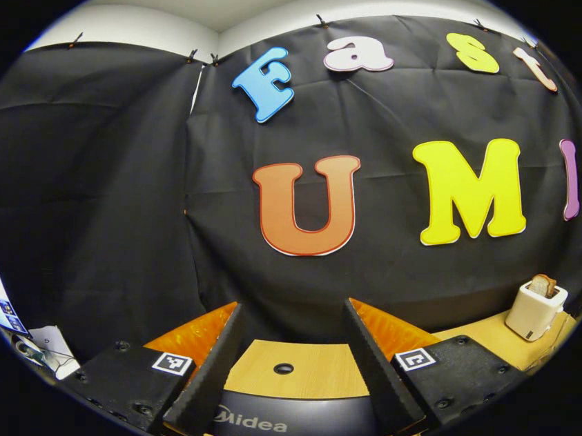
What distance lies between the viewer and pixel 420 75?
1.373ft

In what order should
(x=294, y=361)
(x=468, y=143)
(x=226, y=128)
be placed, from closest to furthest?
(x=468, y=143) → (x=294, y=361) → (x=226, y=128)

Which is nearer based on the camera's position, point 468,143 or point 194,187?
point 468,143

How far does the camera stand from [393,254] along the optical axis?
1.643 ft

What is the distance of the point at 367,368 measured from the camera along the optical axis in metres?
0.077

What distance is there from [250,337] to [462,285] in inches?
27.79

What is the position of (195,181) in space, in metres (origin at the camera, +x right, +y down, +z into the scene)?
(-0.326, -0.140, 0.683)

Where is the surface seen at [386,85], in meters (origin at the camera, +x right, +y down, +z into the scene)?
(0.271, -0.424, 0.470)

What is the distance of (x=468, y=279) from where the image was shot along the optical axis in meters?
0.418

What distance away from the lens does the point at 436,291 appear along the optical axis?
0.455 m

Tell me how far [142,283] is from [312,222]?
59.3 centimetres

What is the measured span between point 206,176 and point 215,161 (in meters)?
0.065

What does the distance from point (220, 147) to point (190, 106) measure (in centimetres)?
29.0

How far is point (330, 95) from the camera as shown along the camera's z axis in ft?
1.816

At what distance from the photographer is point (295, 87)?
59.5 centimetres

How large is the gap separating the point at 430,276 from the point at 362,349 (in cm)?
50.0

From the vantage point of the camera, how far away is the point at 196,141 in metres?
0.691

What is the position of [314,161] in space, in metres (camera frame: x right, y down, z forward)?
(0.064, -0.175, 0.581)

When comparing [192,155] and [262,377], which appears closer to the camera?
[262,377]

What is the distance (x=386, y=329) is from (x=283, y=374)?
1.866 feet

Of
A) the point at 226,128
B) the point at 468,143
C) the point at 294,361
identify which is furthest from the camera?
the point at 226,128

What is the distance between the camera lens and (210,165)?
669 mm

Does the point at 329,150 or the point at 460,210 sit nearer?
the point at 460,210
